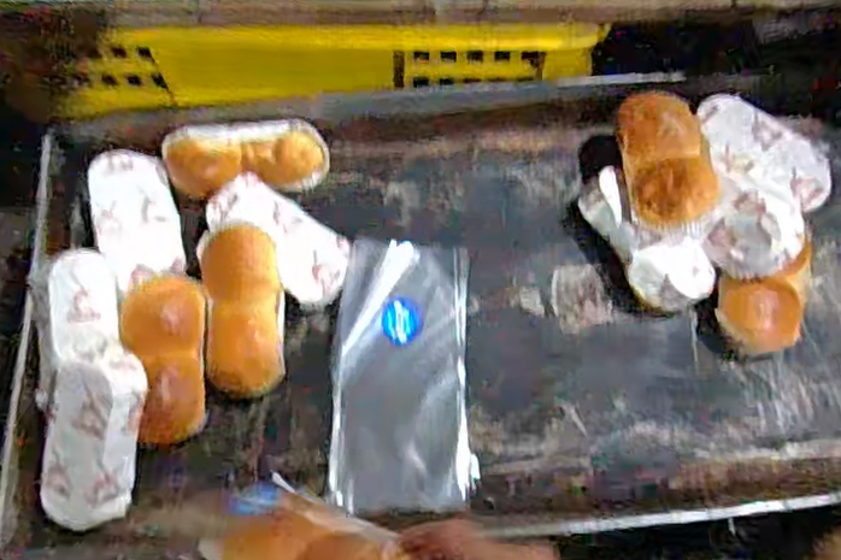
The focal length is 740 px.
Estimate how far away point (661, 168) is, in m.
0.623
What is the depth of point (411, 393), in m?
0.618
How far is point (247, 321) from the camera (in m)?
0.592
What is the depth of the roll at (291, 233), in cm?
65.7
